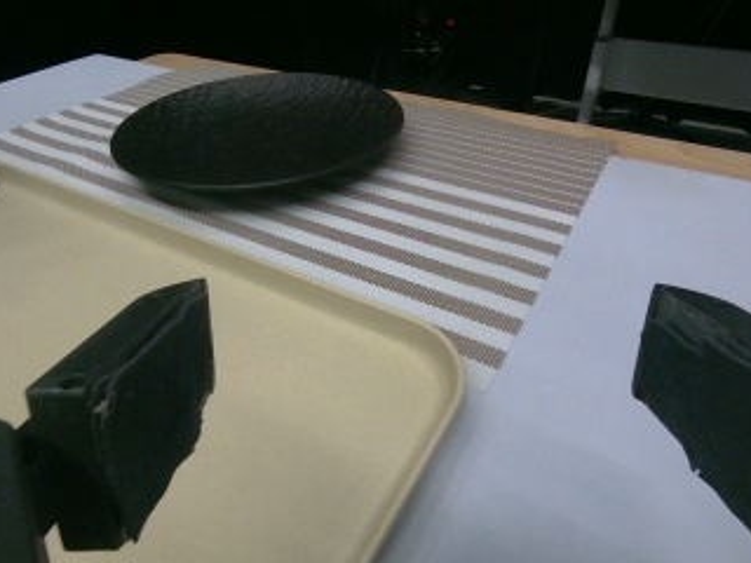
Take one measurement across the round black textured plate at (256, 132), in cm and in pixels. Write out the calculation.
True size: about 20.3 cm
Edge pixels: (110, 148), (402, 116)
Size in the image = sqrt((402 - 110)^2 + (148 - 116)^2) = 294 px
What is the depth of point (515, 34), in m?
1.595
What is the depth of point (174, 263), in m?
0.271
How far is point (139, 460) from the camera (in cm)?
6.7
